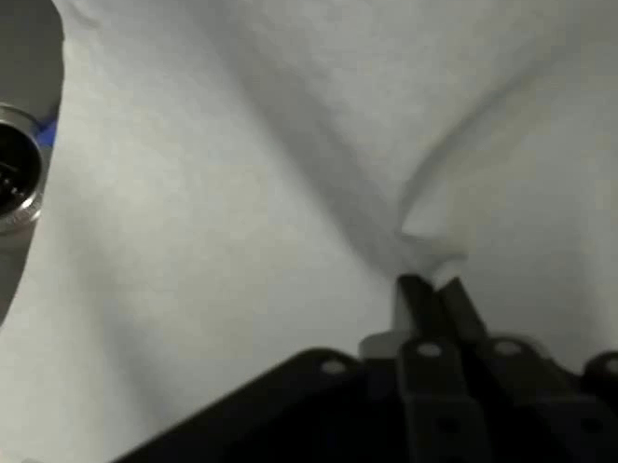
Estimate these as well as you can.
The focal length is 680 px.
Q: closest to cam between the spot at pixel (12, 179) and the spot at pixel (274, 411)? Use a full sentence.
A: Of the spot at pixel (12, 179) and the spot at pixel (274, 411), the camera is closer to the spot at pixel (274, 411).
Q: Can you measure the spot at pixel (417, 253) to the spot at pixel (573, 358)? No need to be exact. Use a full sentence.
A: The spot at pixel (417, 253) and the spot at pixel (573, 358) sit about 2 in from each other.
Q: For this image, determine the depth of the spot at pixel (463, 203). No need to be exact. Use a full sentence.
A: The camera is separated from the spot at pixel (463, 203) by 7 in.
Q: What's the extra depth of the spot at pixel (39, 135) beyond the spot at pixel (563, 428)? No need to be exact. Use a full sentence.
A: Along the optical axis, the spot at pixel (39, 135) lies beyond the spot at pixel (563, 428) by 20 in.
